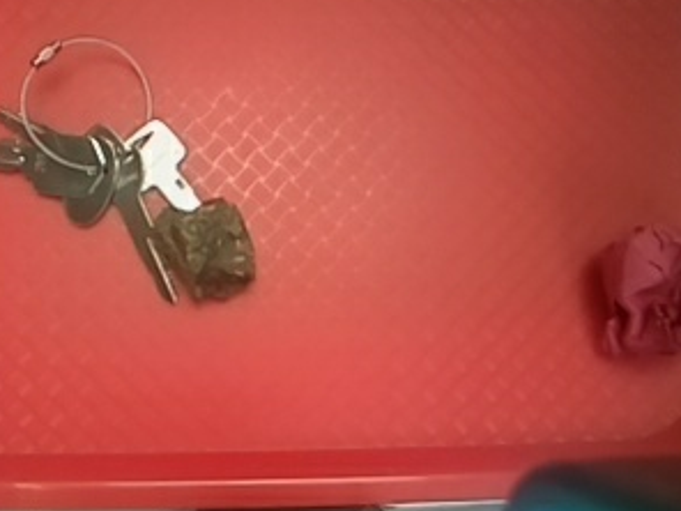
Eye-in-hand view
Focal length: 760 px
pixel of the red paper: (x=670, y=291)
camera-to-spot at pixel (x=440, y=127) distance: 11.8 inches
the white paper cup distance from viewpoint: white paper cup not visible
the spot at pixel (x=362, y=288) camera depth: 11.3 inches
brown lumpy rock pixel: (x=219, y=249)
